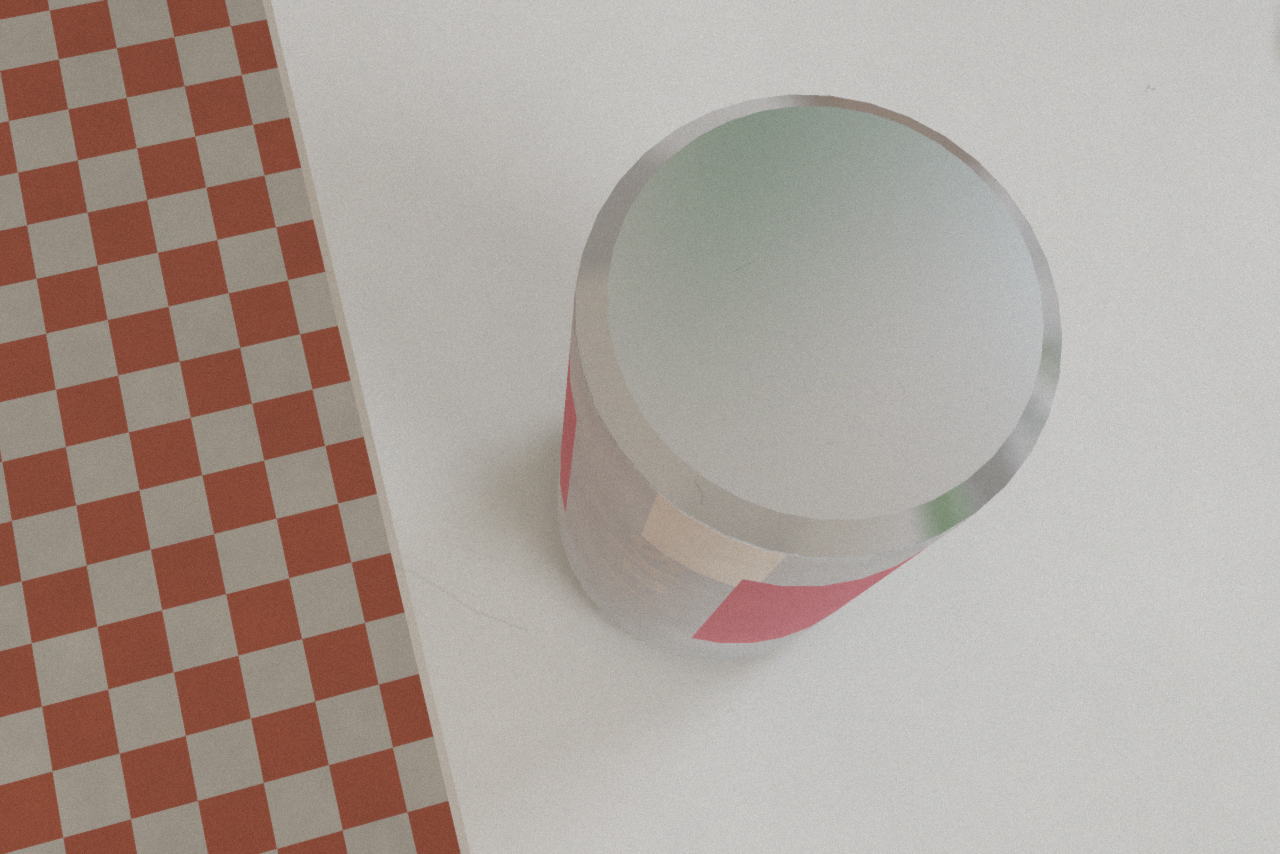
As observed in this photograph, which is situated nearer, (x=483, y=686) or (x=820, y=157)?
(x=820, y=157)

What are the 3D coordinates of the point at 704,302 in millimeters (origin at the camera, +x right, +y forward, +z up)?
(8, 180, 16)

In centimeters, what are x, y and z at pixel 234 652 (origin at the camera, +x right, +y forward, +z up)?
(-32.7, 111.3, -18.2)

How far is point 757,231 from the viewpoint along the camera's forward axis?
0.183 meters

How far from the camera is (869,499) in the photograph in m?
0.174

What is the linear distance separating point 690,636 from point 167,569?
959 mm

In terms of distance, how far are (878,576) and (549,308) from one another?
0.415 feet

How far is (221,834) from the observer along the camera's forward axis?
3.525 feet

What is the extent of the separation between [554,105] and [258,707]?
2.898 feet

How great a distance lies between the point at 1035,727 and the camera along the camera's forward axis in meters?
0.290

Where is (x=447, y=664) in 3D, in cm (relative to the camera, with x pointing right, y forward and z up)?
(-4.0, 28.5, -4.9)

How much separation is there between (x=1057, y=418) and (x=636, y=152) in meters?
0.113

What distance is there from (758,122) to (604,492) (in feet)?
0.190

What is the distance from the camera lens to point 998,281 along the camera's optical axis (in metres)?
0.184

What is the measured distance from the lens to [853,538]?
0.175 metres

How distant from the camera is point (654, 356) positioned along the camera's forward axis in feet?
0.582

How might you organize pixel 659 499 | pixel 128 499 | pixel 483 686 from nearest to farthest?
pixel 659 499 < pixel 483 686 < pixel 128 499

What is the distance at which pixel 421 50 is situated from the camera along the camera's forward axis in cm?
32.3

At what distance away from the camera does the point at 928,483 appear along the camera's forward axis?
0.175 meters

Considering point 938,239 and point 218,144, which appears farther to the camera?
point 218,144

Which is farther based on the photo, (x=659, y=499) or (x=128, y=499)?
(x=128, y=499)

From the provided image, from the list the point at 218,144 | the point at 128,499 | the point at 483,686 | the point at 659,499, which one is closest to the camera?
the point at 659,499

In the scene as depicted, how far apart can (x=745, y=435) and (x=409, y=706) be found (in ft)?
3.227
